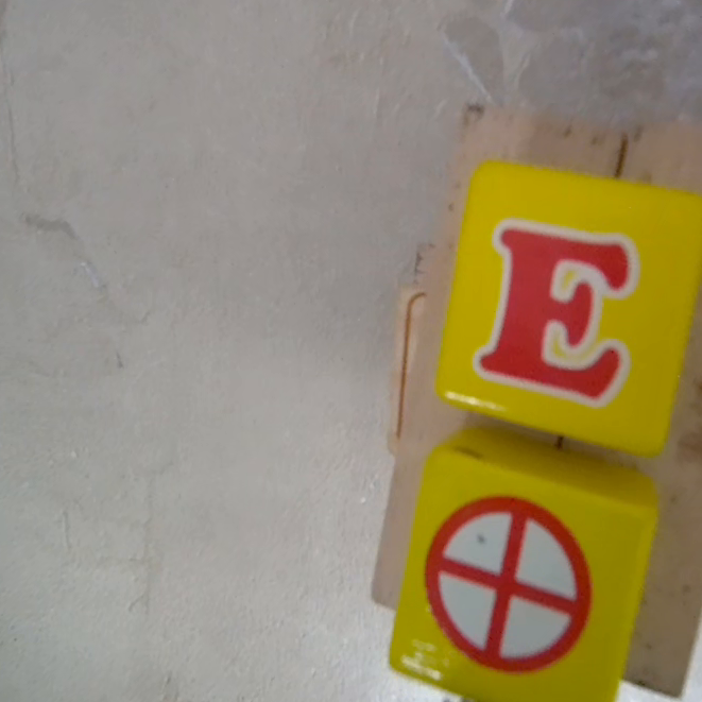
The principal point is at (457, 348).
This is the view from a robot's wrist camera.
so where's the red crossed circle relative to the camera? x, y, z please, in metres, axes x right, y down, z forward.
(0.007, 0.027, 0.088)
